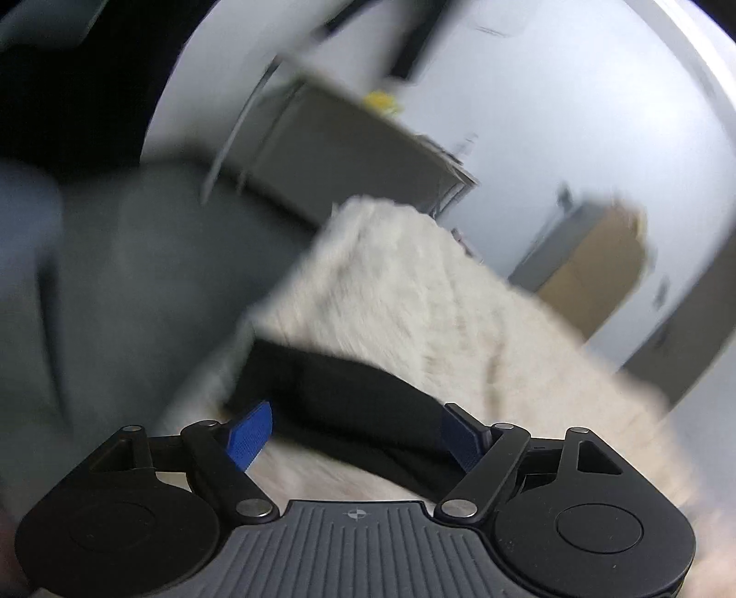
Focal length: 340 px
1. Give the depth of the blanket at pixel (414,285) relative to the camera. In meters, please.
0.456
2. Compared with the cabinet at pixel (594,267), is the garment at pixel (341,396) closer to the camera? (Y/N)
Y
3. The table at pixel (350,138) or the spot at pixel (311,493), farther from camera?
table at pixel (350,138)
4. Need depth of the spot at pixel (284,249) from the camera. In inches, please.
62.9
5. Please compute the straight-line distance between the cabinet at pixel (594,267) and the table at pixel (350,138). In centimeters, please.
129.6
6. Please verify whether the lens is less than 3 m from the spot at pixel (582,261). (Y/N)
Y
